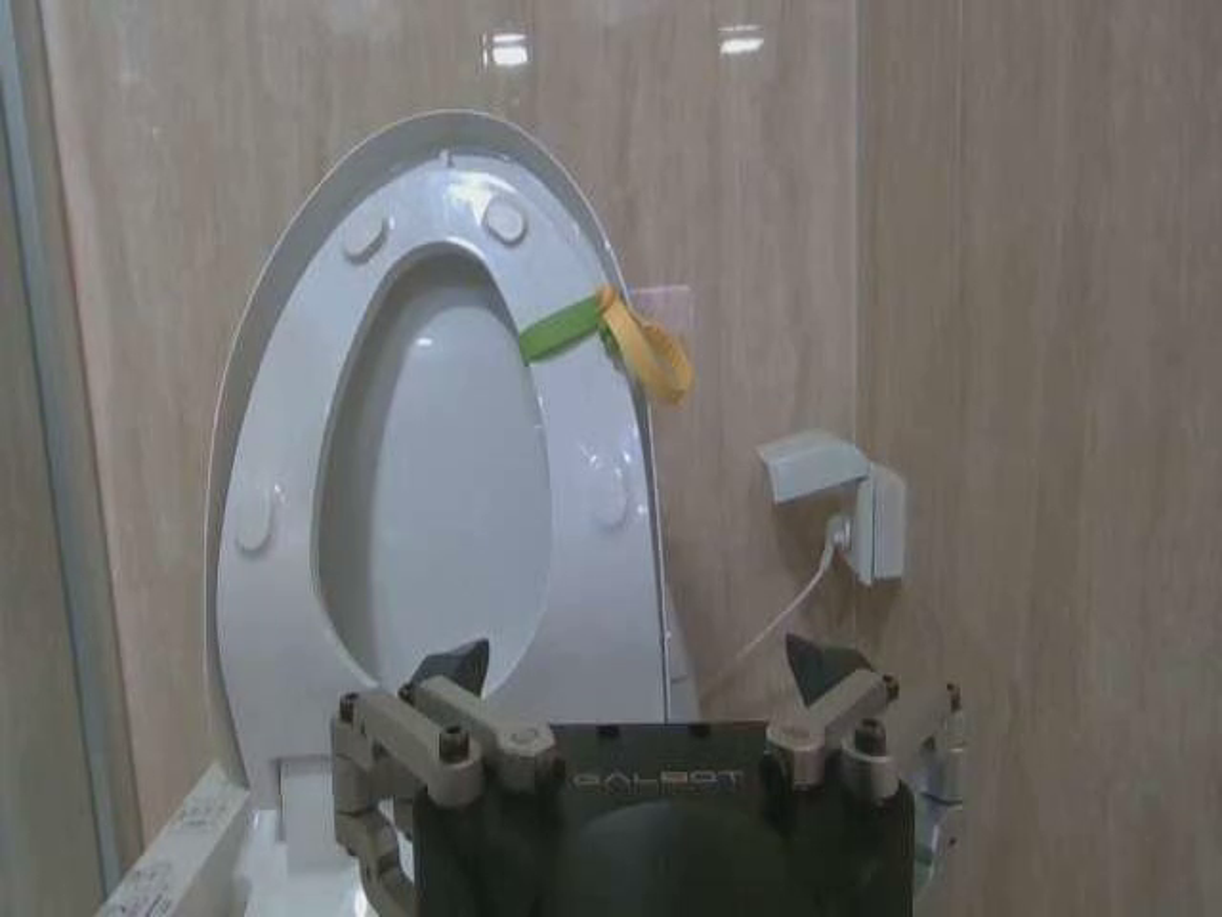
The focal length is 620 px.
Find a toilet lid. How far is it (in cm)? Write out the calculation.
Location: (422, 491)
Opposite edges: (210, 471), (646, 431)
Apparent size = sqrt((646 - 210)^2 + (471 - 431)^2) = 438 px
True size: about 36.6 cm
Depth = focal length * true size / apparent size = 620 * 36.6 / 438 = 51.8 cm
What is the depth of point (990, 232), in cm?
58.1
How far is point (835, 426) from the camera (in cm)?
80.6
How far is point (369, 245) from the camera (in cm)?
54.5
